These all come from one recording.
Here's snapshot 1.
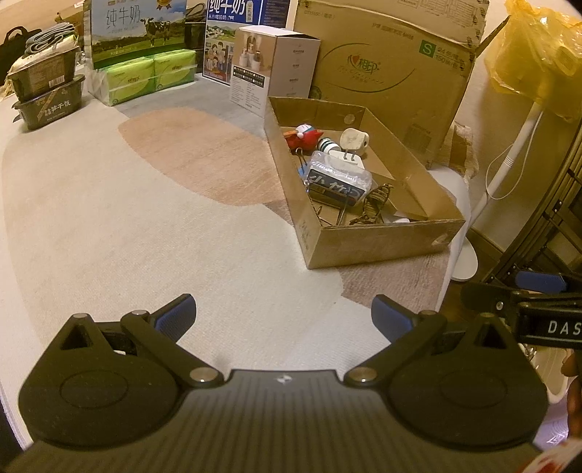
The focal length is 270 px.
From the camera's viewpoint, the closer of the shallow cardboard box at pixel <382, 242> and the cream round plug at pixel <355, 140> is the shallow cardboard box.
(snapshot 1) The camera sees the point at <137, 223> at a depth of two hundred ninety-two millimetres.
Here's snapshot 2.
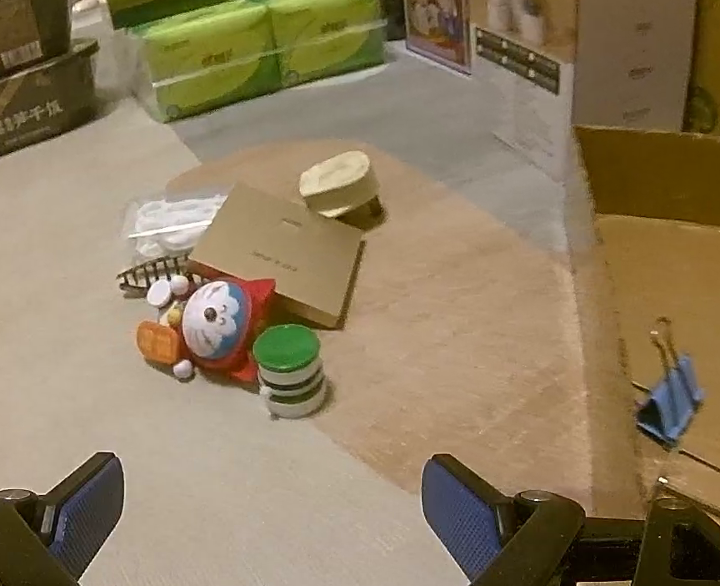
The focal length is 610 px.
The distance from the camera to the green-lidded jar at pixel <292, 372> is two hundred seventy millimetres.
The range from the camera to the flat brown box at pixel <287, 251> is three hundred forty-nine millimetres.
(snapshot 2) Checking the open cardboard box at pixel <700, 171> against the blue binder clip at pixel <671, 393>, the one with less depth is the blue binder clip.
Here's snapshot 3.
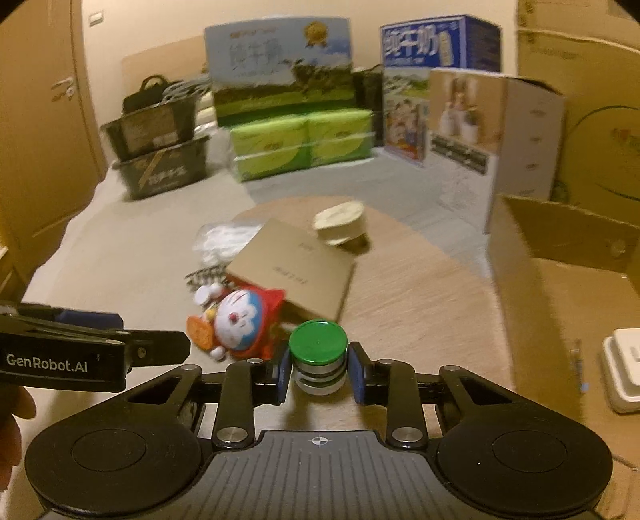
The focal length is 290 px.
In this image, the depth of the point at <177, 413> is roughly sixty-two millimetres.
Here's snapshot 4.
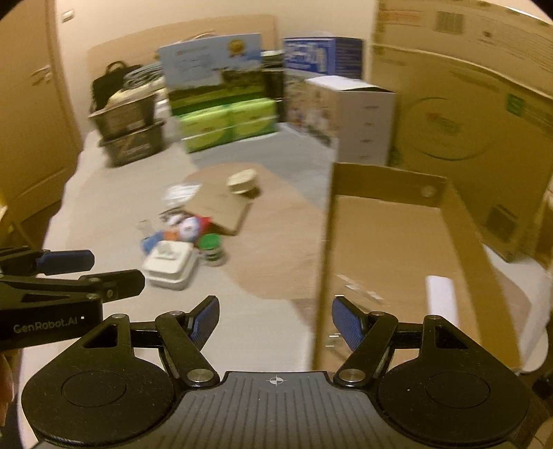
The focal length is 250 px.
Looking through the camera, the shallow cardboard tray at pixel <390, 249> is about three hundred thirty-nine millimetres away.
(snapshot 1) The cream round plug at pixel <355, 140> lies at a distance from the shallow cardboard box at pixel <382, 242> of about two hundred forty-two millimetres.
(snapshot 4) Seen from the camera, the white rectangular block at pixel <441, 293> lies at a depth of two hundred sixty-seven millimetres.
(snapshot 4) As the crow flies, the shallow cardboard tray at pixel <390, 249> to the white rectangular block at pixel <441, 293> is ninety-nine millimetres.
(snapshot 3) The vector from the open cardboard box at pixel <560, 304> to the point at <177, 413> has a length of two hundred eighty-three millimetres.
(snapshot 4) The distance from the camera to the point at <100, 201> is four hundred seventy-seven millimetres.
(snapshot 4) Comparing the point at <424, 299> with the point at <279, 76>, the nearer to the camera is the point at <424, 299>.
